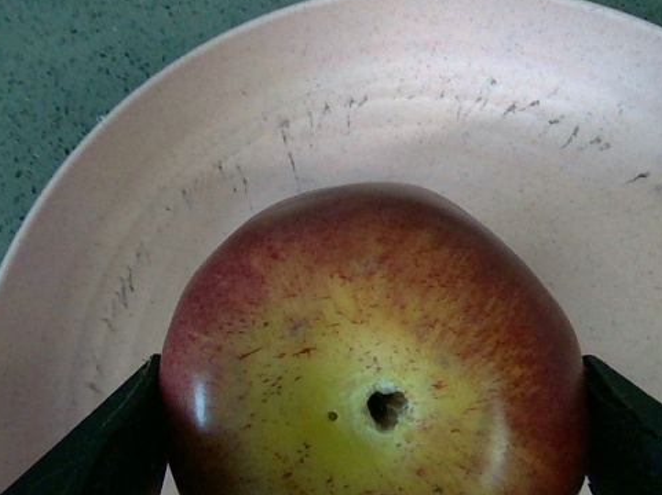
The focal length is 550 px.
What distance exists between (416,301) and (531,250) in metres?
0.091

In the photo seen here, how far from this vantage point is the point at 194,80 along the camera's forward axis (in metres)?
0.162

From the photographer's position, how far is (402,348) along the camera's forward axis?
2.95 inches

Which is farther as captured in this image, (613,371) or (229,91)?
(229,91)

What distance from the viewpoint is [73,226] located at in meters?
0.154

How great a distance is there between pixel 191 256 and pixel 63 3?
126 millimetres

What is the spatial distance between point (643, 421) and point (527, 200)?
0.089 meters

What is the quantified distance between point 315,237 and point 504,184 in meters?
0.098

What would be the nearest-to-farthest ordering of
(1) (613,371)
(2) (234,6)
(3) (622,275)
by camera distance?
(1) (613,371)
(3) (622,275)
(2) (234,6)

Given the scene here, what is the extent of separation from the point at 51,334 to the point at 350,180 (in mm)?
96

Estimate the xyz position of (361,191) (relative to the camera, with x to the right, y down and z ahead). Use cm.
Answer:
(0.5, -0.9, 9.0)

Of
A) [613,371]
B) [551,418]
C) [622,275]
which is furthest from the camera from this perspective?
[622,275]

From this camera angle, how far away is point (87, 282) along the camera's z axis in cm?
15.5

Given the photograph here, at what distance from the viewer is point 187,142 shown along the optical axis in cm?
16.6

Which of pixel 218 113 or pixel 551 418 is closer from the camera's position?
pixel 551 418

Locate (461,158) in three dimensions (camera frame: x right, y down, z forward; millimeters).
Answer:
(39, -27, 167)

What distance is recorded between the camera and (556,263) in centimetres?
15.4

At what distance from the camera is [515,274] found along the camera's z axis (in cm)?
8.2

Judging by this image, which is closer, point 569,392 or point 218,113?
point 569,392

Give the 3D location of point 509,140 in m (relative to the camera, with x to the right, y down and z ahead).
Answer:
(0.053, -0.032, 0.166)

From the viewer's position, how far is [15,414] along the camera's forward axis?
0.138m

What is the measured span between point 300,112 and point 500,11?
0.209 feet

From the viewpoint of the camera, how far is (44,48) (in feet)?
0.673
